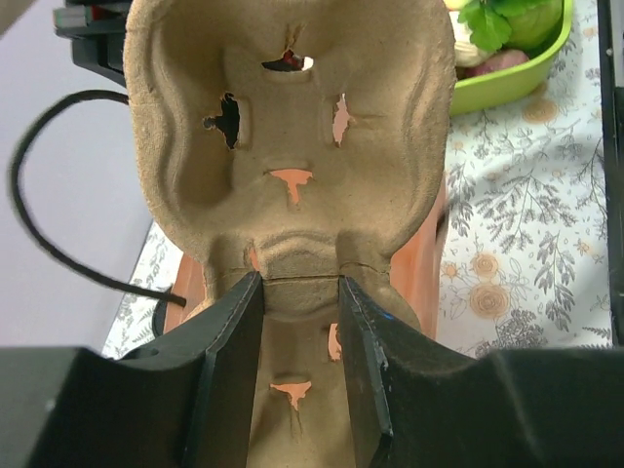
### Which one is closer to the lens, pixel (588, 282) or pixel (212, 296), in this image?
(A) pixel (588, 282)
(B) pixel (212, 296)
(B)

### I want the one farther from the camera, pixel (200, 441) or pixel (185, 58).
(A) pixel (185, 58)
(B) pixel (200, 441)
(A)

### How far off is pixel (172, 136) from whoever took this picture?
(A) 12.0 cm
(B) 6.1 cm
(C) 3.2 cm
(A)

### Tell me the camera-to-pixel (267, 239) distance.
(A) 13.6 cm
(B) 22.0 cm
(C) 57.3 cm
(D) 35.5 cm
(A)

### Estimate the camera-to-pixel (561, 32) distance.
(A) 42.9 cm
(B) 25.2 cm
(A)

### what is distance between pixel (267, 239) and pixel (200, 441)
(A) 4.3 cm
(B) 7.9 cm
(B)

